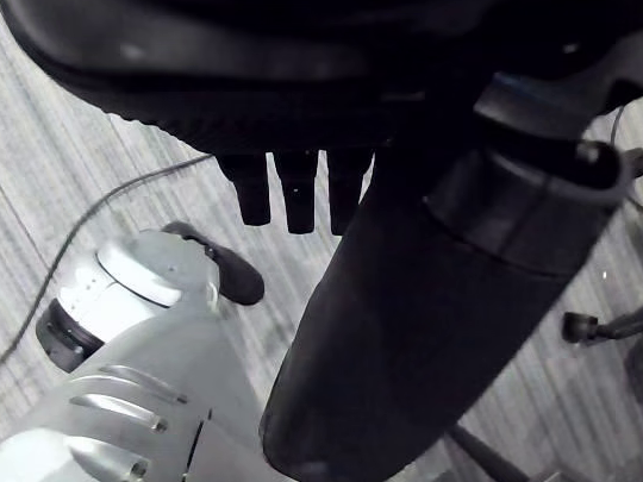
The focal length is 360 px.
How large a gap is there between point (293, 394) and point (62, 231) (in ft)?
2.010

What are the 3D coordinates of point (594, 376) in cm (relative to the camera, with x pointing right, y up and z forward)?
(58.9, -29.2, 76.2)

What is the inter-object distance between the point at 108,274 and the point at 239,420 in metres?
0.134

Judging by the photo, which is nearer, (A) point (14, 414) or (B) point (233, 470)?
(B) point (233, 470)

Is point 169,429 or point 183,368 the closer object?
point 169,429

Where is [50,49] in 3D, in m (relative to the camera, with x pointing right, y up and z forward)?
(-0.039, 0.027, 0.052)

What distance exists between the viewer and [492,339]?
6.2 cm

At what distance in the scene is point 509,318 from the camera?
2.30 inches

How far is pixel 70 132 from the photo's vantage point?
56.0 cm

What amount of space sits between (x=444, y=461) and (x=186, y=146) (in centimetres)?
74.5

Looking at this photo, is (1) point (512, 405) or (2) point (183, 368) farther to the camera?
(1) point (512, 405)

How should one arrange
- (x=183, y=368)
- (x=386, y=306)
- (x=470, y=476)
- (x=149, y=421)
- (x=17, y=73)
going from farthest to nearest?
(x=470, y=476)
(x=17, y=73)
(x=183, y=368)
(x=149, y=421)
(x=386, y=306)

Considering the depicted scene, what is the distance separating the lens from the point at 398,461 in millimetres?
98

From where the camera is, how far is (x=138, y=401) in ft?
0.509

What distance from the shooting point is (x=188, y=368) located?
0.197m

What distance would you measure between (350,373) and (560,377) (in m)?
0.869

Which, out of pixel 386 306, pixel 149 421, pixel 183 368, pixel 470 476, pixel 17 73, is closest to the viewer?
pixel 386 306

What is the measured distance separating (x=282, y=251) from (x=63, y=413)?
0.496 m

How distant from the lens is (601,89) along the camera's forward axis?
0.162ft

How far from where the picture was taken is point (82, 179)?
565 mm

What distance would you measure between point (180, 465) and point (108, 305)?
14.1cm

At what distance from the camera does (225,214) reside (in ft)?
1.991

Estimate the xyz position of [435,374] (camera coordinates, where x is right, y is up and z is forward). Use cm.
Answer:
(2.2, -2.6, 6.9)
